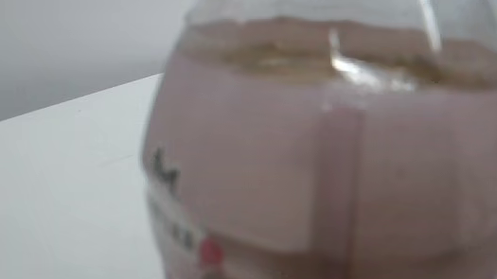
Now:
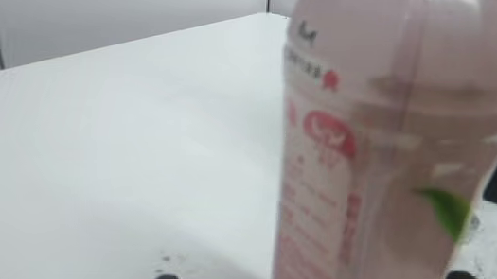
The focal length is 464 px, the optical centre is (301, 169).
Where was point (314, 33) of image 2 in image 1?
[176, 173]
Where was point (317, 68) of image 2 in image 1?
[188, 233]
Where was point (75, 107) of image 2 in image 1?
out of view
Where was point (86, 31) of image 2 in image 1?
[14, 94]
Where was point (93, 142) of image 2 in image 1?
[5, 233]
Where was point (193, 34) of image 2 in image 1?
[137, 88]
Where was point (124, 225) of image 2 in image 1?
out of view
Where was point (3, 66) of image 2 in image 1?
out of view
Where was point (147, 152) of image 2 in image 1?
[71, 240]
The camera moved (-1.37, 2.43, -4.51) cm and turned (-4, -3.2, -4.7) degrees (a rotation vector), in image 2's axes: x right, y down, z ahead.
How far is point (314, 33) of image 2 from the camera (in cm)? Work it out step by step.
Same point in image 1: (176, 173)
Lens distortion: small
Without the rotation = (176, 173) rotated by (4, 3.2, 4.7) degrees = (205, 132)
Disparity in x = 205 - 314 = -109 px
Pixels from centre = 205 - 301 = -96 px
Depth = (focal length · move right - pixels from centre · move ahead) / disparity = (464 · (-1.37) - (-96) · (-4.51)) / (-109) = (-635.68 - 432.96) / (-109) = -1068.64 / (-109) = 9.8 cm
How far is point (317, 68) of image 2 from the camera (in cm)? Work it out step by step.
Same point in image 1: (188, 233)
Lens distortion: small
Without the rotation = (188, 233) rotated by (4, 3.2, 4.7) degrees = (212, 191)
Disparity in y = 191 - 68 = 123 px
Pixels from centre = 191 - 169 = 22 px
Depth = (focal length · move down - pixels from centre · move ahead) / disparity = (464 · 2.43 - 22 · (-4.51)) / 123 = (1127.52 - (-99.22)) / 123 = 1226.74 / 123 = 10.0 cm
